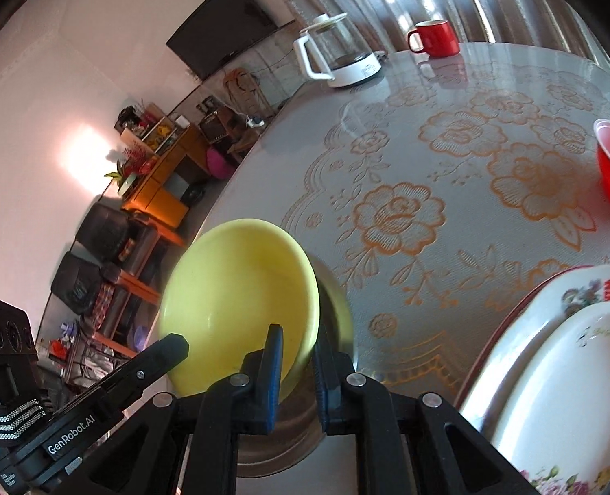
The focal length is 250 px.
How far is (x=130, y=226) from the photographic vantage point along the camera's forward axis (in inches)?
87.41

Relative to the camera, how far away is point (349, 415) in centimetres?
6.3

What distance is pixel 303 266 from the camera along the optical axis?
12.0 centimetres

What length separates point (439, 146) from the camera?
0.24m

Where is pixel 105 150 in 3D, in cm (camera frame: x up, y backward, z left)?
(119.0, -206.0, 230.0)

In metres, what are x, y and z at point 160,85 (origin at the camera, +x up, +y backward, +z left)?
(1.866, -2.021, 1.574)

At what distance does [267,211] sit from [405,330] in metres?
0.24

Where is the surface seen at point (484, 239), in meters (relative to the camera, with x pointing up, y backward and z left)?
(0.009, -0.163, -0.145)

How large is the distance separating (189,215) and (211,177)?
0.54 m

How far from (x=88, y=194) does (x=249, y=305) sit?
3036 millimetres

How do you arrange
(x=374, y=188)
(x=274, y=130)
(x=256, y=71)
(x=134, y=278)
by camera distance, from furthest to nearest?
(x=134, y=278), (x=256, y=71), (x=274, y=130), (x=374, y=188)

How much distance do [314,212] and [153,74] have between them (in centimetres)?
298.5

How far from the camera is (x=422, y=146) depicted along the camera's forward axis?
0.843ft

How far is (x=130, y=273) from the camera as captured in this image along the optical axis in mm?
1991

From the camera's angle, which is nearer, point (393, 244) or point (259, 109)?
point (393, 244)

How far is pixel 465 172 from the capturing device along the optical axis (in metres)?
0.21

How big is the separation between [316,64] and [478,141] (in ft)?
1.28

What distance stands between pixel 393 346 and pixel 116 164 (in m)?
3.21

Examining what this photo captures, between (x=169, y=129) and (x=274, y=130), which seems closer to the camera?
(x=274, y=130)

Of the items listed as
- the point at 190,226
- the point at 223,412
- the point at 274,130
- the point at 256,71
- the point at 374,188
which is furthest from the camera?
the point at 190,226

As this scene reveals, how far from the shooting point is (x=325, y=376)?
0.08 metres

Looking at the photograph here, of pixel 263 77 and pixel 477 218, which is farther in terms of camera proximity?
pixel 263 77

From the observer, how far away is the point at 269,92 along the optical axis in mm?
1916
